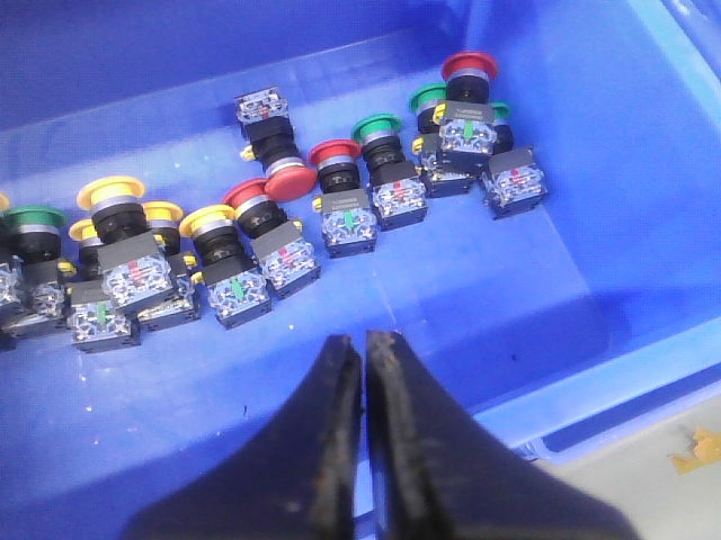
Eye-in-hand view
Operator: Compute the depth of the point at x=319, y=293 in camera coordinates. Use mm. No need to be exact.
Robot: 373 mm.
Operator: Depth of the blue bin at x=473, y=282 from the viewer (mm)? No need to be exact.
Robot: 382 mm.
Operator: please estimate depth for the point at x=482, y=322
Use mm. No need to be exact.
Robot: 373 mm.
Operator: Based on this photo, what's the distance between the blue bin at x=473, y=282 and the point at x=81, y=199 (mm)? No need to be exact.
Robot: 255 mm.
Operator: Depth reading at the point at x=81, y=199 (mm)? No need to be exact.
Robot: 331 mm.
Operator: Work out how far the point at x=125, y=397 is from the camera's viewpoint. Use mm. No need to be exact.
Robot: 341 mm.
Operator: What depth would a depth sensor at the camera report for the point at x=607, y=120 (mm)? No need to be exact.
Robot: 314 mm.
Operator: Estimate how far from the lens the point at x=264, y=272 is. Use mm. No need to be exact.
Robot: 353 mm.
